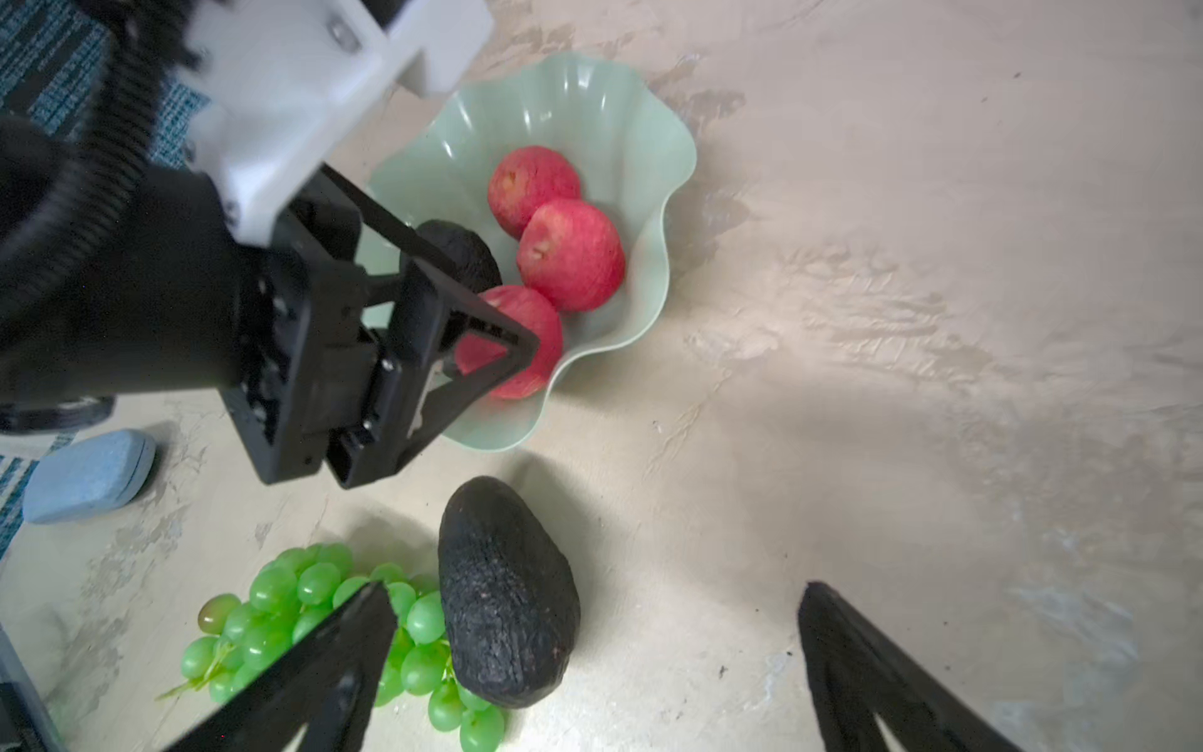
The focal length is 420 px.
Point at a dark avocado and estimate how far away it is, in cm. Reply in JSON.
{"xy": [511, 604], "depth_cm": 16.6}
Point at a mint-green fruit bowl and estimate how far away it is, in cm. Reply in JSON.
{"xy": [578, 105], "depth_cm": 25.8}
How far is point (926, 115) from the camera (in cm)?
22.3
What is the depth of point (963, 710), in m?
0.061
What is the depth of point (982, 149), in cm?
20.6
